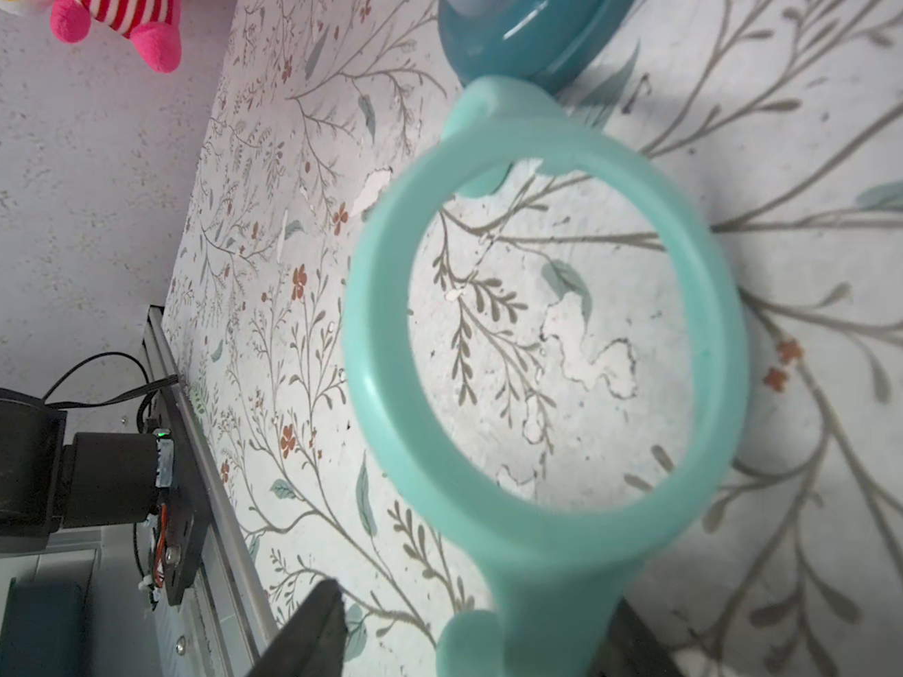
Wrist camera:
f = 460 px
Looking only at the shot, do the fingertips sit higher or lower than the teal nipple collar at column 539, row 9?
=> Lower.
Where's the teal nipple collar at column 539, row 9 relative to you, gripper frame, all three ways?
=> Right 0.7 inches, up 4.2 inches and forward 3.0 inches.
